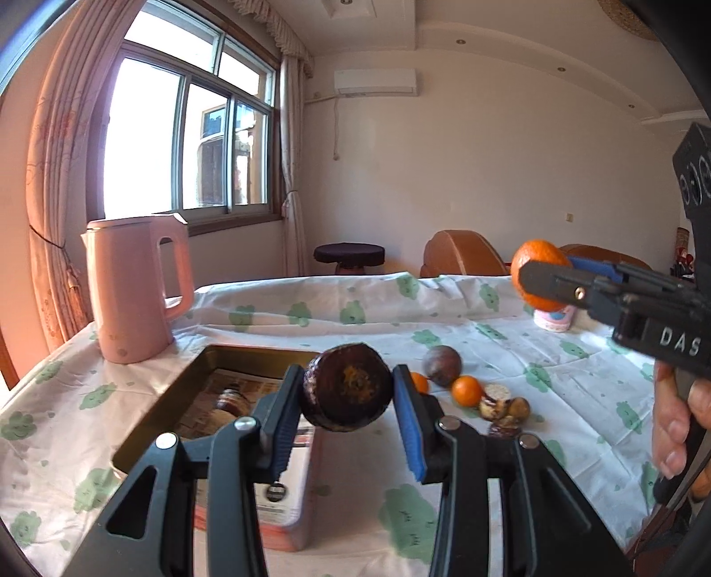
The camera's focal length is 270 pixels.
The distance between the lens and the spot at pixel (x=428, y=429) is 7 cm.
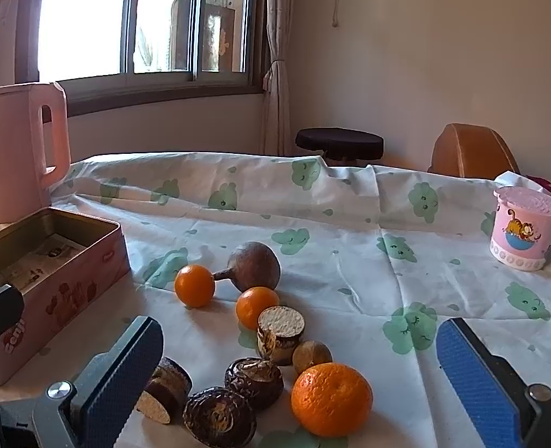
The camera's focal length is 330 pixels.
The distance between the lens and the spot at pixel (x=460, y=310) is 26 cm.
